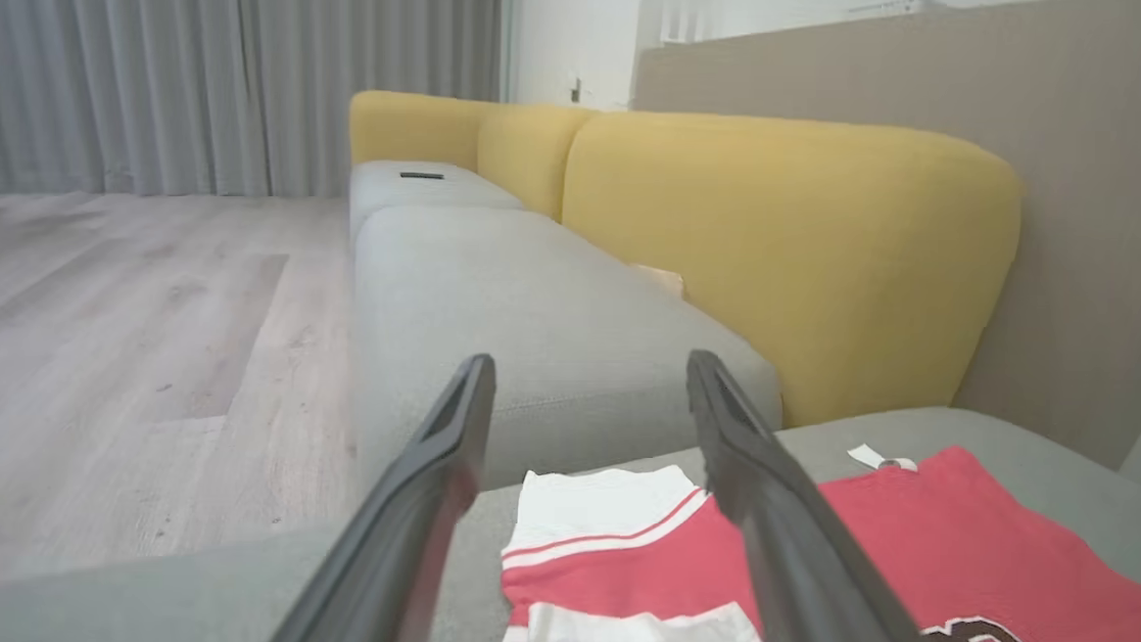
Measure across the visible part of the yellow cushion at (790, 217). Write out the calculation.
Real size ≈ 41.8 cm
Edges: (779, 375), (798, 121)
Size in the image = √((798 − 779)² + (375 − 121)²) = 255 px
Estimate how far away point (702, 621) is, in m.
0.268
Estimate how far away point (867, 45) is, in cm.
95.2
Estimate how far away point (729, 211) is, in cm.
88.5
